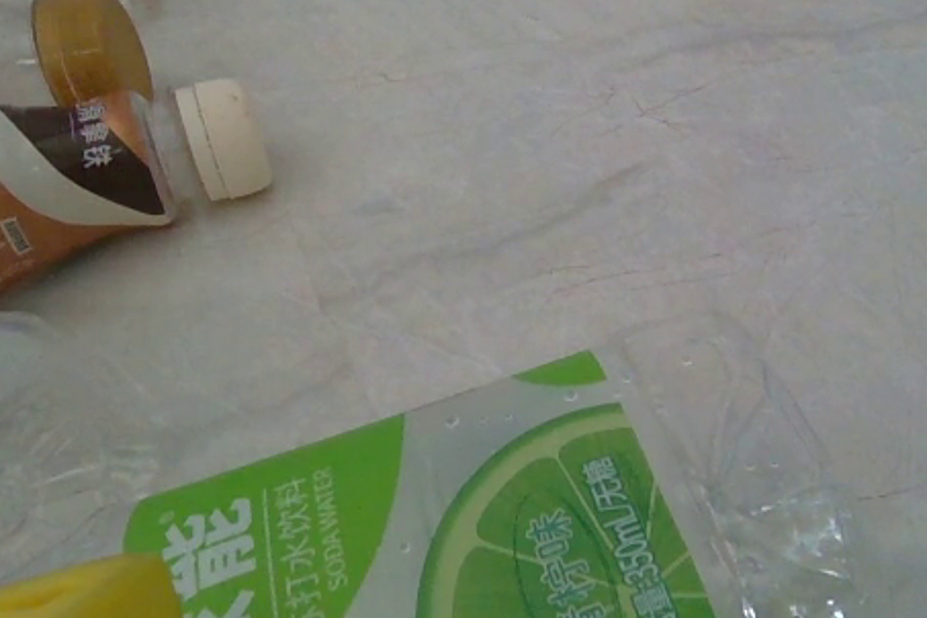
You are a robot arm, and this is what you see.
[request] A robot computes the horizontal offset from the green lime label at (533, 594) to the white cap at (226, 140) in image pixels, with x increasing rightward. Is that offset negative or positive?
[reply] negative
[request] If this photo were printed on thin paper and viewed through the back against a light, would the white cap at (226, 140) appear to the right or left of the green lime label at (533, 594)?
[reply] right
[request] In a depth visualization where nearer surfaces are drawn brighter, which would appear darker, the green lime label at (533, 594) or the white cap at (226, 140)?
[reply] the white cap
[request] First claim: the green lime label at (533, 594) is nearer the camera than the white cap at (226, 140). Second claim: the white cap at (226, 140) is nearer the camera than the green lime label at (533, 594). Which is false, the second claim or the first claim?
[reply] the second claim
